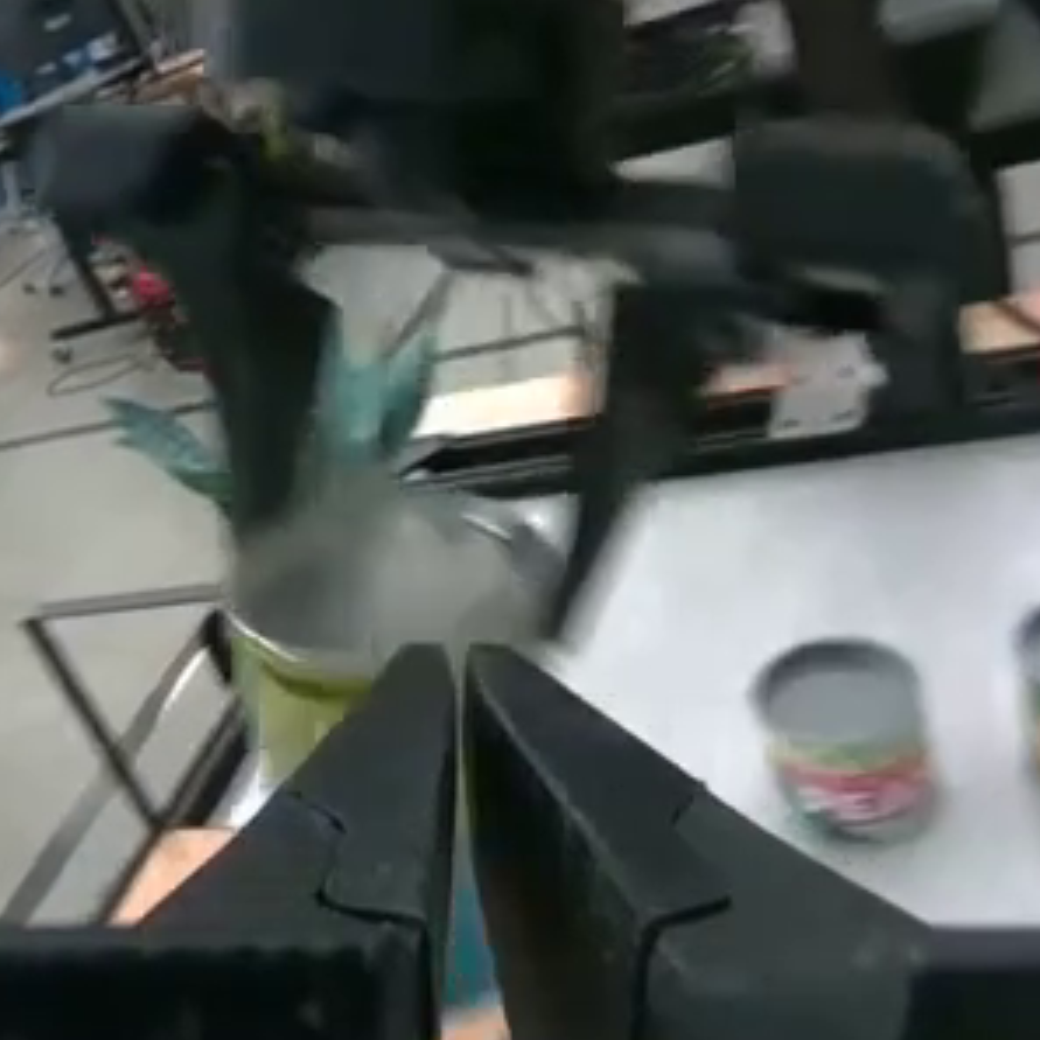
**How far from the camera would you say the labelled can seen at [838, 688] is?**
around 0.448 m

**What's the labelled can seen at [838, 688]'s width?**
around 0.056 m

